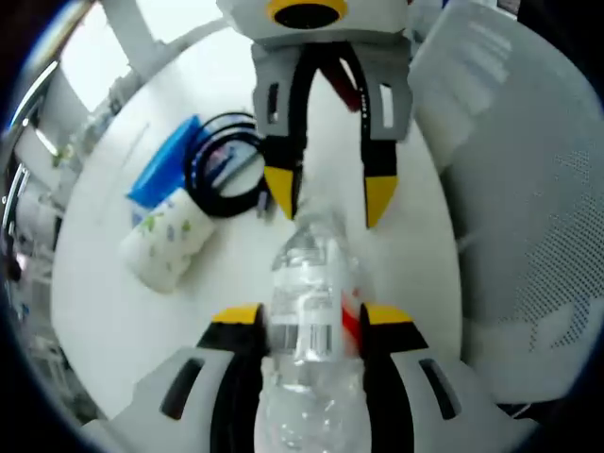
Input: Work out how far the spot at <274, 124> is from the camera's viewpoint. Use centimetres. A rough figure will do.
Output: 11 cm
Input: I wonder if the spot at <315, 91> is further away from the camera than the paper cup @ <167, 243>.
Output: yes
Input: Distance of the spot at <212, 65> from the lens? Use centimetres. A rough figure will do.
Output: 44 cm
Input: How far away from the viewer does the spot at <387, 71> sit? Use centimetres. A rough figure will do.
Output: 8 cm
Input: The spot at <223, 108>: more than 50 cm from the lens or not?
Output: no
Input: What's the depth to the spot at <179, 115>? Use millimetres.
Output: 308 mm
